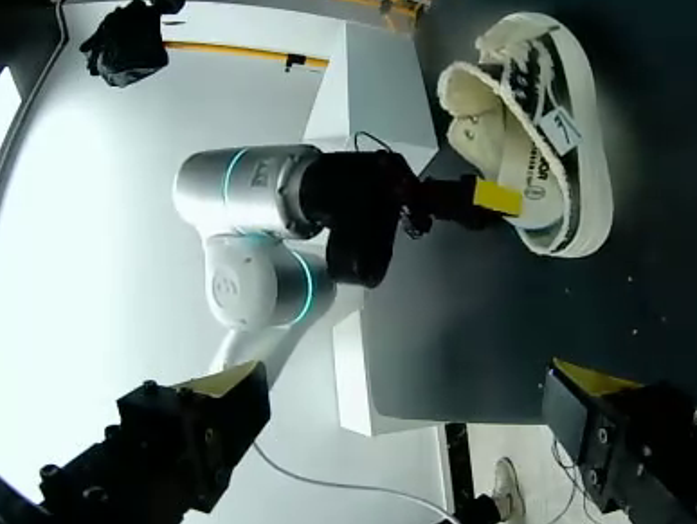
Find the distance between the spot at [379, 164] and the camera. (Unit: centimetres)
30.4 cm.
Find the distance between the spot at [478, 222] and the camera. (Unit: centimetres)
31.3 cm.
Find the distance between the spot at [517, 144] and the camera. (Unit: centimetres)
27.6 cm.
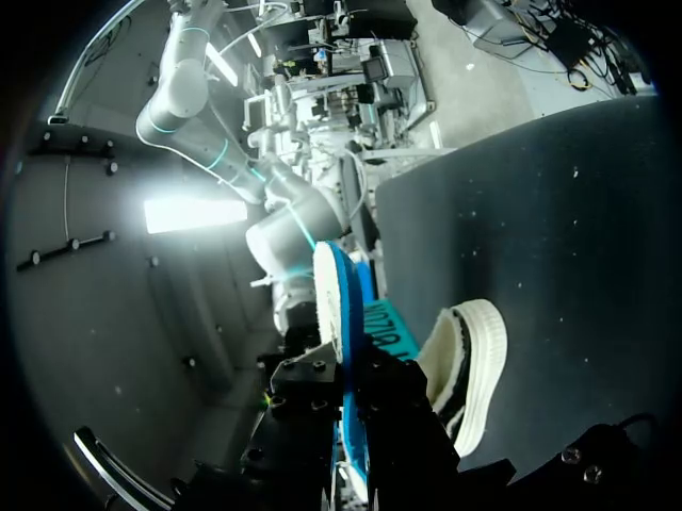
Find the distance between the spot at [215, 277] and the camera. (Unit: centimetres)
332.7 cm.
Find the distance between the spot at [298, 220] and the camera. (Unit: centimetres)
36.2 cm.
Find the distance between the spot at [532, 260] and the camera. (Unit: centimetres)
12.6 cm.
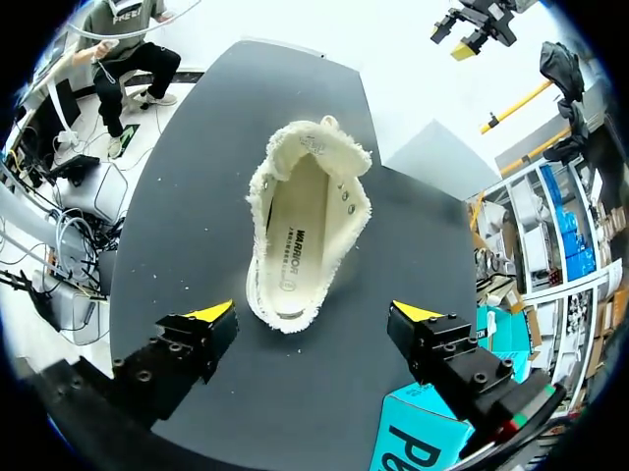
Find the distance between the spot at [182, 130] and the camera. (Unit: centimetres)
23.3 cm.
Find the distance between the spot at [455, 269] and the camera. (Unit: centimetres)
36.0 cm.
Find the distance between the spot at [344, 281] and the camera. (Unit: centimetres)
26.0 cm.
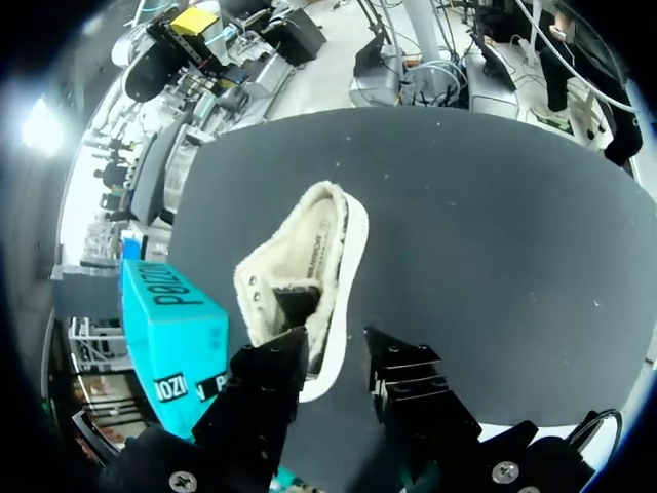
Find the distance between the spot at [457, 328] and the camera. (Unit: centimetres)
18.7 cm.
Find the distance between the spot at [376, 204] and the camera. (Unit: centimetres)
24.4 cm.
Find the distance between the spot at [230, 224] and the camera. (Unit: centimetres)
37.2 cm.
